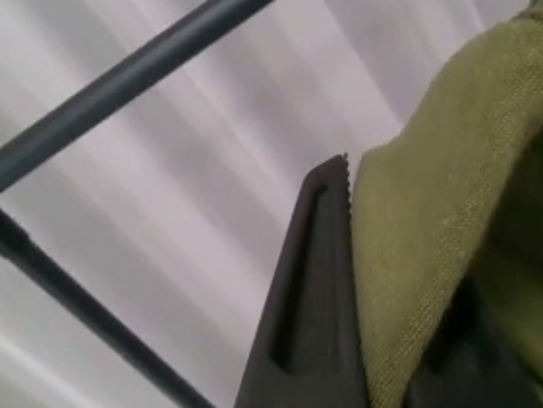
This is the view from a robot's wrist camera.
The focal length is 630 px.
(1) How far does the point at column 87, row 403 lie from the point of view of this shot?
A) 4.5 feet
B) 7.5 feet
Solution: A) 4.5 feet
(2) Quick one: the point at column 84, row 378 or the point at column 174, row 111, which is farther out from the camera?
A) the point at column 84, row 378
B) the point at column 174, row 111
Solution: A) the point at column 84, row 378
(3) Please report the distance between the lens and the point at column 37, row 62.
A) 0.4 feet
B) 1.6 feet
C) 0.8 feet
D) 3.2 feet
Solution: D) 3.2 feet
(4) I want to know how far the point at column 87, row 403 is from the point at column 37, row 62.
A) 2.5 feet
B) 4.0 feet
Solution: A) 2.5 feet
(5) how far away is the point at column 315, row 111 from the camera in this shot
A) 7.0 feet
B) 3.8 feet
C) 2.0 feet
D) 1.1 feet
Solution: B) 3.8 feet
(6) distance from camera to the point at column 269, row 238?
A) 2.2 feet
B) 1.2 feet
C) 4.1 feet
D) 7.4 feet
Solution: C) 4.1 feet
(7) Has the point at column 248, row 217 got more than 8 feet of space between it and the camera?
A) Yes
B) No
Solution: B) No
